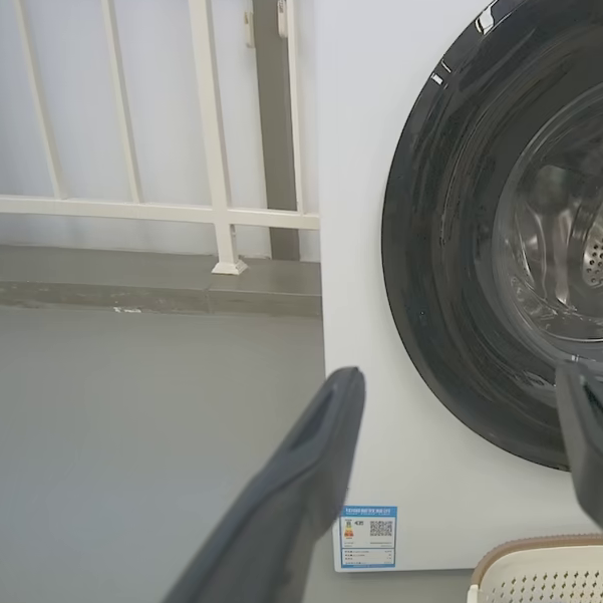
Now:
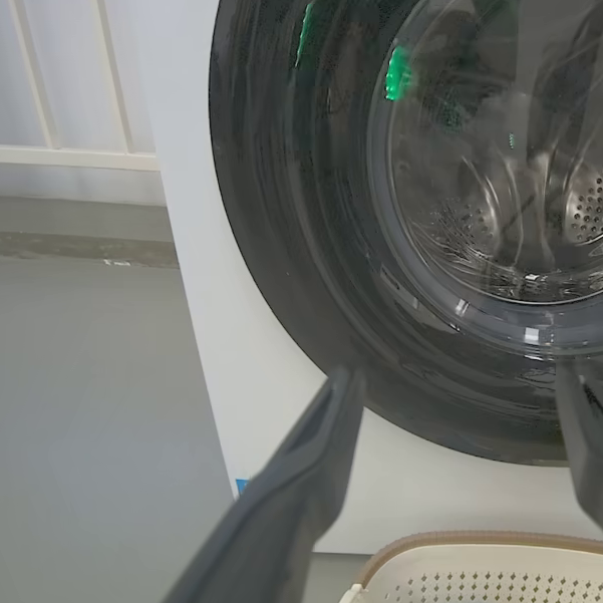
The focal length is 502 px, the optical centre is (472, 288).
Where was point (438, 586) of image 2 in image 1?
[525, 588]
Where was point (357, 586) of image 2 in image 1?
[474, 586]
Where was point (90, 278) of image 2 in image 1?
[102, 326]
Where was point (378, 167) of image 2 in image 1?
[497, 235]
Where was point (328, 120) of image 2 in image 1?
[470, 202]
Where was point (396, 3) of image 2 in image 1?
[530, 116]
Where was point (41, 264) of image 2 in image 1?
[46, 313]
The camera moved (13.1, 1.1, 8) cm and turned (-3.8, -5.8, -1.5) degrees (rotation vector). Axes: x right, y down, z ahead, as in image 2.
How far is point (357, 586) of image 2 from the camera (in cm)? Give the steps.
Same point in image 1: (474, 586)
Lens distortion: small
Without the rotation = (474, 586) rotated by (3.8, 5.8, 1.5) degrees = (517, 544)
Parallax in x = 517 - 357 = 160 px
Pixels from centre = 517 - 472 = 45 px
Depth = (focal length * move right - pixels from centre * move ahead) / parallax = (502 * 13.1 - 45 * 8) / 160 = (6576.2 - 360) / 160 = 6216.2 / 160 = 38.9 cm
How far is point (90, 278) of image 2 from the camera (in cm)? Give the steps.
Same point in image 1: (102, 326)
Lens distortion: too large to triangulate
Estimated depth ≈ 104.3 cm
